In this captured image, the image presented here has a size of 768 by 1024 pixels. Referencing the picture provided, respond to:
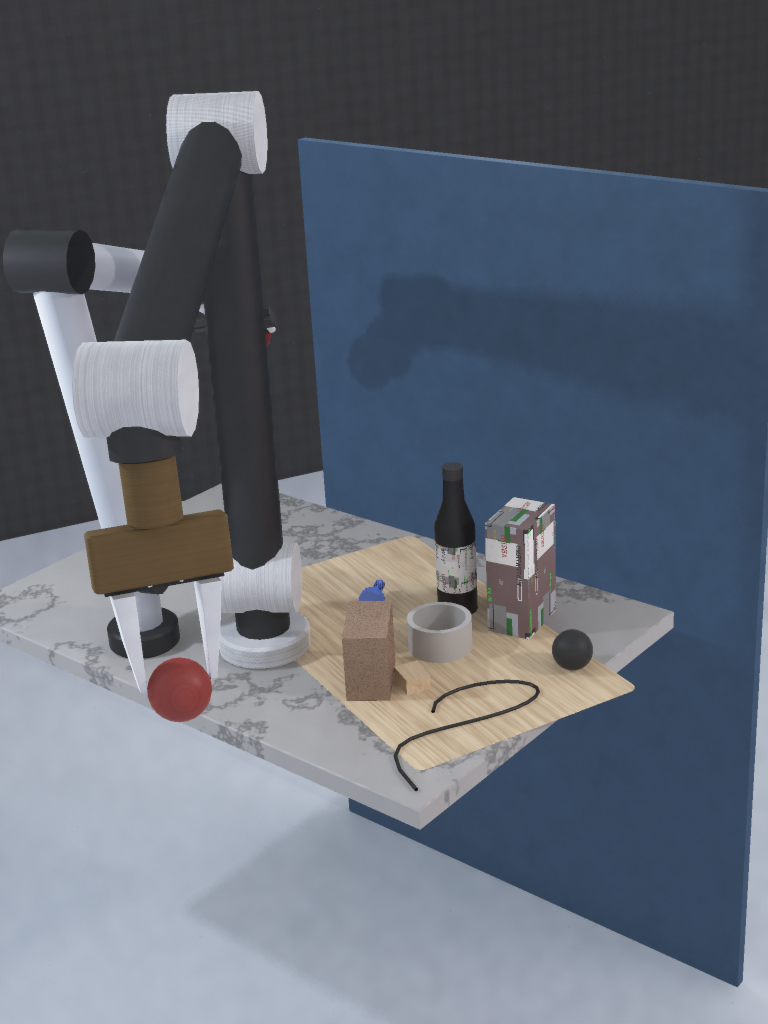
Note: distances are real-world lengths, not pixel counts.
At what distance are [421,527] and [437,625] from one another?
2.247 feet

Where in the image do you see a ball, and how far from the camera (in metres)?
(572,649), 2.080 metres

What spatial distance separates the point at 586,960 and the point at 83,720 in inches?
57.30

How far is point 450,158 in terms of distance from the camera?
254.0 centimetres

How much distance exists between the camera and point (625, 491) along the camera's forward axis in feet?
8.376

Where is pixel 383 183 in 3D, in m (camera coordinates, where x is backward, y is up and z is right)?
(-2.652, 0.569, -0.001)

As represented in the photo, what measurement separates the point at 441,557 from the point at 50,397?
2.657 metres

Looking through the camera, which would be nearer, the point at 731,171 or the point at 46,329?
the point at 46,329

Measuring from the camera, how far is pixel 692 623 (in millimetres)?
2561

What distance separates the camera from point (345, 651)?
2040 mm

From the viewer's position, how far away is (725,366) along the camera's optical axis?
7.692 feet

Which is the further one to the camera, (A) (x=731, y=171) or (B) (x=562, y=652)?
(A) (x=731, y=171)

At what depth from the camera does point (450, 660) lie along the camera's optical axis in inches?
84.72

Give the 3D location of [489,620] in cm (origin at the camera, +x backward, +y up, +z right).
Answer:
(-221.9, -15.7, 15.3)

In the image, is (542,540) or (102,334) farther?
(102,334)

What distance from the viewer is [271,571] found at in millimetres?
2120

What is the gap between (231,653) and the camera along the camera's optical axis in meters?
2.165

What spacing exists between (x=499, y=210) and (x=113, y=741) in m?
1.759
